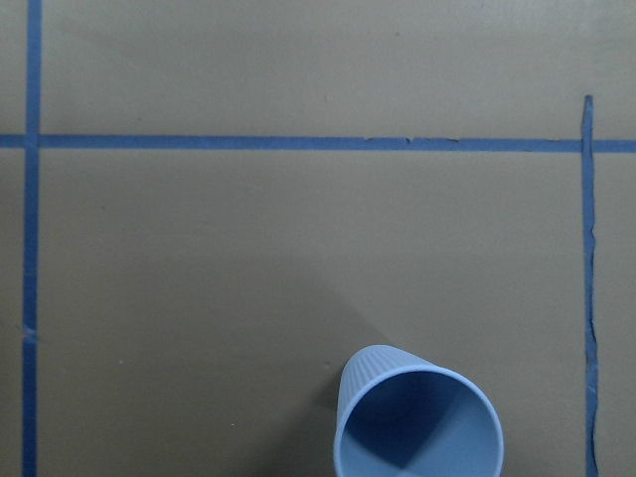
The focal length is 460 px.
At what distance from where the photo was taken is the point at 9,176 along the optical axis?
0.32 meters

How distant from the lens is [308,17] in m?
0.34

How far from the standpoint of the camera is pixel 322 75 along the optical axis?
1.105 feet

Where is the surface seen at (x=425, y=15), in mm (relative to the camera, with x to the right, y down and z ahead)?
(79, -167, 342)

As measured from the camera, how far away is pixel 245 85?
0.33 m

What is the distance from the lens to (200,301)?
328mm

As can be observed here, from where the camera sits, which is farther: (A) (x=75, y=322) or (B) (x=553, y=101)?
(B) (x=553, y=101)

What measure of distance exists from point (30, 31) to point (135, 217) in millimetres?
152

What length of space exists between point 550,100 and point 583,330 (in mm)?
173

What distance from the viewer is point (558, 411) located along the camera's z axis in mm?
339

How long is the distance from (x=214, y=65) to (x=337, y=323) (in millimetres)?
206

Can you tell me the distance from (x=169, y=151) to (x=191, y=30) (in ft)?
0.29

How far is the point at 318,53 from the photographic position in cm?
33.7

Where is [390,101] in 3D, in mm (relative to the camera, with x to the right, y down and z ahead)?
(52, -102, 339)

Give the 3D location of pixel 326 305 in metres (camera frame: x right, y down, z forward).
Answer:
(0.006, 0.046, 0.333)

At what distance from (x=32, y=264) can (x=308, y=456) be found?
0.776 feet

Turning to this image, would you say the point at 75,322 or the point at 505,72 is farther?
the point at 505,72

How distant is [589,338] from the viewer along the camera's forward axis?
0.34m

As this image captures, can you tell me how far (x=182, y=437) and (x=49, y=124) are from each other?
24.0cm

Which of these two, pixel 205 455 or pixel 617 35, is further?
pixel 617 35

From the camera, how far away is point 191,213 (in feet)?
1.08
